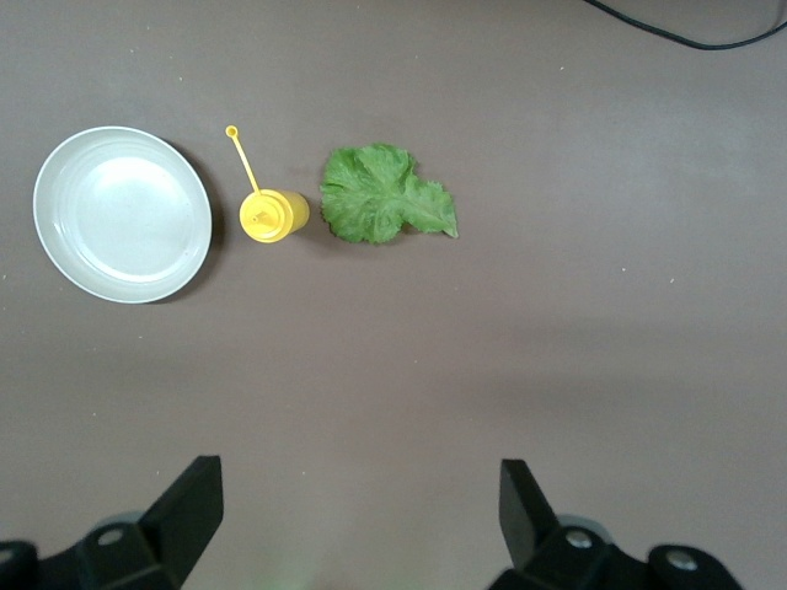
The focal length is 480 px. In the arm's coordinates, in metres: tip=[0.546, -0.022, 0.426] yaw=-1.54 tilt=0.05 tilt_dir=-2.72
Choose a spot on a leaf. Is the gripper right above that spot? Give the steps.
Leaf: at (373, 191)
Spot straight below the gripper: (377, 288)
Error right in the picture ≈ -0.002 m
Error up in the picture ≈ 0.116 m
Picture right, in the arm's axes = (cos(yaw), sin(yaw)) = (cos(-1.54), sin(-1.54)) = (0.031, -1.000)
Picture up, in the arm's axes = (-sin(yaw), cos(yaw)) = (1.000, 0.031)
Move = error right × picture right + error up × picture up = -0.002 × (0.031, -1.000) + 0.116 × (1.000, 0.031) = (0.116, 0.006) m
New position = tip + move = (0.546, -0.022) + (0.116, 0.006) = (0.662, -0.016) m
Distance to move = √(0.116² + 0.006²) = 0.116 m
Lined up (within 0.02 m)? 0.116 ≥ 0.02, so no
